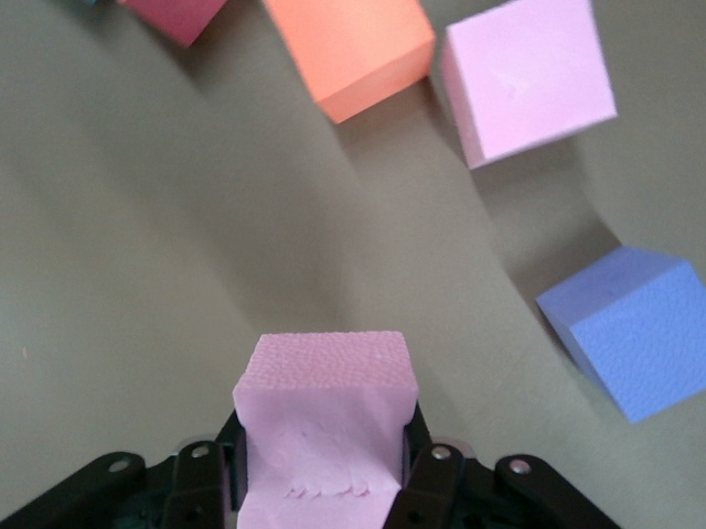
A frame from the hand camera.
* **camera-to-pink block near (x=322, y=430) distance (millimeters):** 129
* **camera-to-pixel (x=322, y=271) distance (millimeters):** 279
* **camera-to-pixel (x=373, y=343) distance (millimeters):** 159
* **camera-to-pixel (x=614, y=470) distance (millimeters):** 276
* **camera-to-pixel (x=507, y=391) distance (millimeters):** 277
